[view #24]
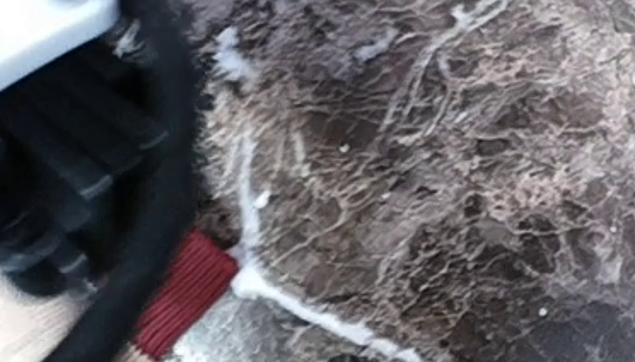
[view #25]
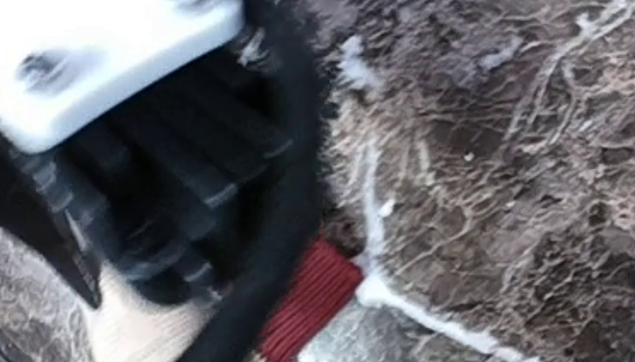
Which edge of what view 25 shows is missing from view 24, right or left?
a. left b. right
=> a
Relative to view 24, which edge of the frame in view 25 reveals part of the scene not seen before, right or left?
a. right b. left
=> b
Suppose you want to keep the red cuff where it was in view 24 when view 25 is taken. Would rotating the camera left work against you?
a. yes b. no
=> a
